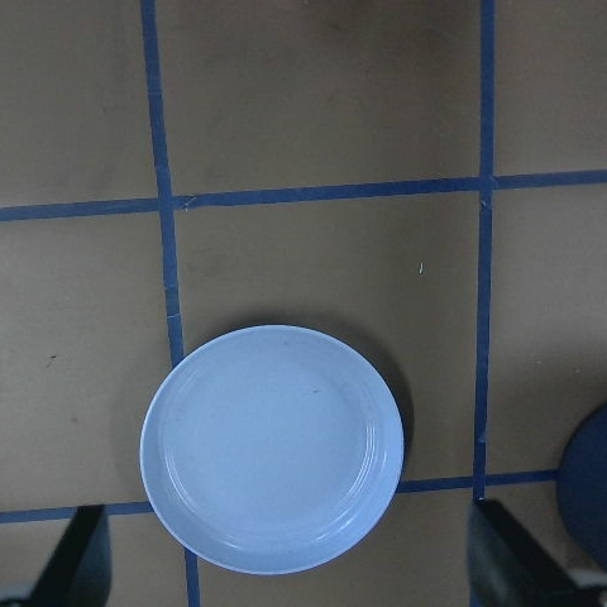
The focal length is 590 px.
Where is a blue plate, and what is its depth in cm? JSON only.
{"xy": [272, 445], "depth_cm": 46.8}
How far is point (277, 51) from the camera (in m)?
0.418
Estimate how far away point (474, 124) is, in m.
0.432
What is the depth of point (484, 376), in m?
0.468
